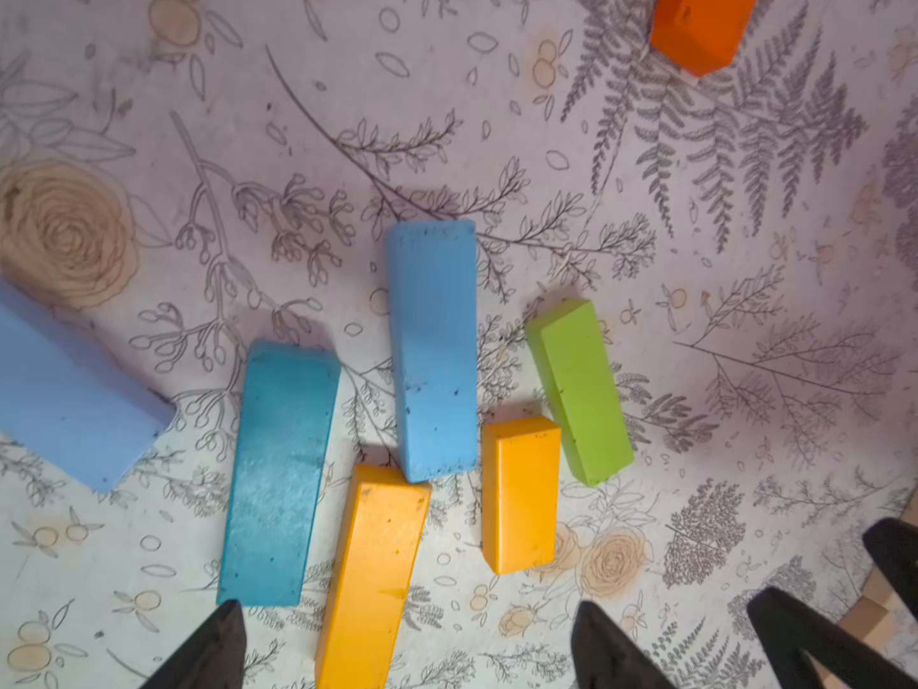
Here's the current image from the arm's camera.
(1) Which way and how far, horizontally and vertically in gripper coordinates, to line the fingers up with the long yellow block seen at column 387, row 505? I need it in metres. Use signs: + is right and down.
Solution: -0.009, 0.024
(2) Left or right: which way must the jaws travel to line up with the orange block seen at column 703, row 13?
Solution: right
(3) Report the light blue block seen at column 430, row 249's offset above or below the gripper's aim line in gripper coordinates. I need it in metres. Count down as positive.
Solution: -0.059
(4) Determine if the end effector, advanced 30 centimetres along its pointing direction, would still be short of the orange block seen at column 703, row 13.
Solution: No
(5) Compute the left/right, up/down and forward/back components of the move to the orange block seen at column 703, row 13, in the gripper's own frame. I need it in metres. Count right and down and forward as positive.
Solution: 0.098, -0.125, 0.117
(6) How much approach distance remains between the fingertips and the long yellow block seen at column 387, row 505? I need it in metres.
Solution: 0.059
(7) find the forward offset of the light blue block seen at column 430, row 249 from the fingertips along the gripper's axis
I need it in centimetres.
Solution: 7.9
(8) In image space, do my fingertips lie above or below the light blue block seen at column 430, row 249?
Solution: Below
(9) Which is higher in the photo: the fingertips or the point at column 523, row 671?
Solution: The fingertips
